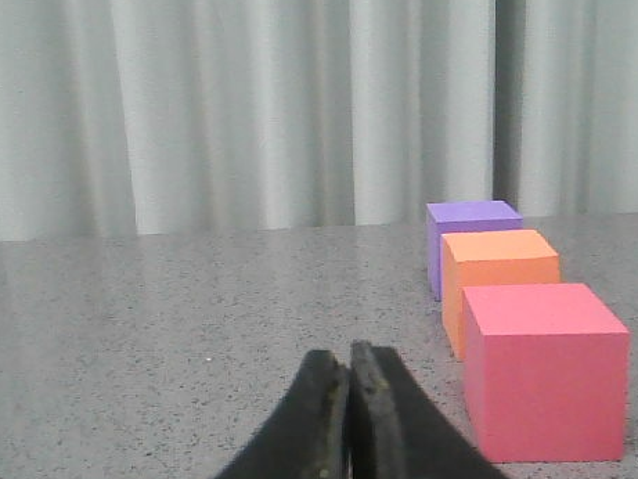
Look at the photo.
(1) Compute the depth of the point at (283, 134) in camera coordinates. I need it in millimetres.
Solution: 701 mm
(2) In this image, which is closer: the point at (219, 301) or the point at (498, 82)?
Solution: the point at (219, 301)
(3) How far is the point at (339, 215) from the point at (558, 332)? I need it in millimetres.
Solution: 477 mm
(4) Which is closer to the camera if you compare the point at (334, 468) and the point at (339, 215)?
Solution: the point at (334, 468)
